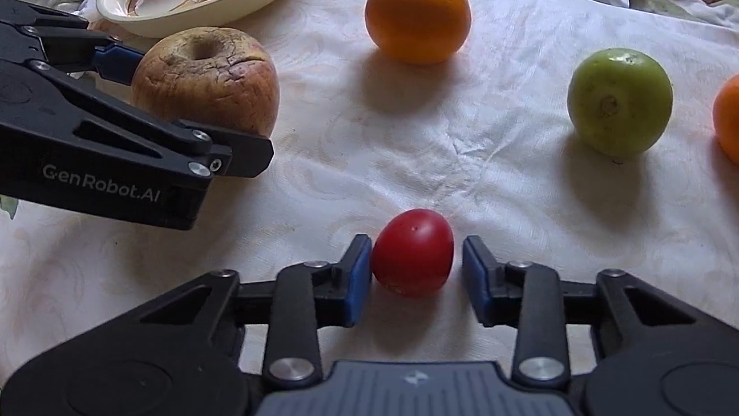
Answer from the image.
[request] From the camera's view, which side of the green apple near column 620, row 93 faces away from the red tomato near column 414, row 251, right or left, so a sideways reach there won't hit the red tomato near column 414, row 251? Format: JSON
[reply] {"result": "right"}
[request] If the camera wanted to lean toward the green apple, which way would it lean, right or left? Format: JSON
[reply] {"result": "right"}
